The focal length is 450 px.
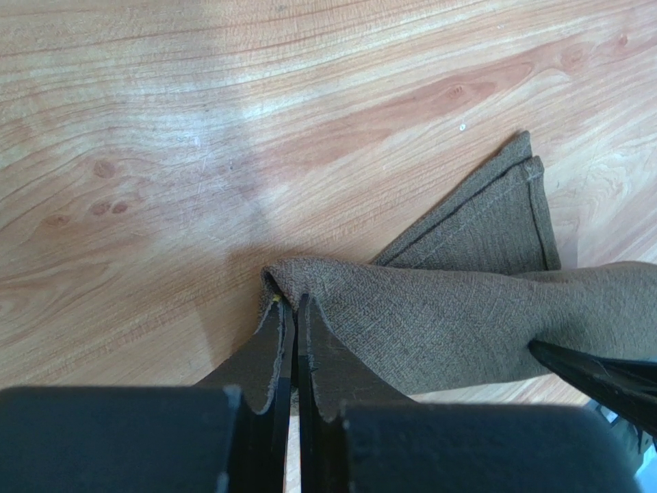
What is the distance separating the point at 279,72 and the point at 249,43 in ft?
0.04

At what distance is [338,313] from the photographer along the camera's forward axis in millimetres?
159

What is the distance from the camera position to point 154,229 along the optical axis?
0.423ft

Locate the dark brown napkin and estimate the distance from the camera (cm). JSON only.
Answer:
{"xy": [471, 309], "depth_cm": 18.8}

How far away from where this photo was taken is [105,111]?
11.4cm

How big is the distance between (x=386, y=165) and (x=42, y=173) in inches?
4.63

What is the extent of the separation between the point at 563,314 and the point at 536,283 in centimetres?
1.9

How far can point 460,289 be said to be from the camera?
0.19 meters

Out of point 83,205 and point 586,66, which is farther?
point 586,66

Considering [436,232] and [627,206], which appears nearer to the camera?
[436,232]

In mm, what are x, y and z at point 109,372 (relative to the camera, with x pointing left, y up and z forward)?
(68, -39, 132)

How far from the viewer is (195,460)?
2.9 centimetres

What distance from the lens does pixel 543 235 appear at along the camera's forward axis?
24.7 cm

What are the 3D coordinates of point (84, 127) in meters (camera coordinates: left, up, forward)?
(0.064, 0.031, 0.112)

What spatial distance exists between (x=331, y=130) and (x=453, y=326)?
0.09 metres

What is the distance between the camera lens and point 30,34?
0.330 ft

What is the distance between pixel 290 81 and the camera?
0.471 ft

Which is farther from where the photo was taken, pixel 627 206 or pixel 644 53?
pixel 627 206
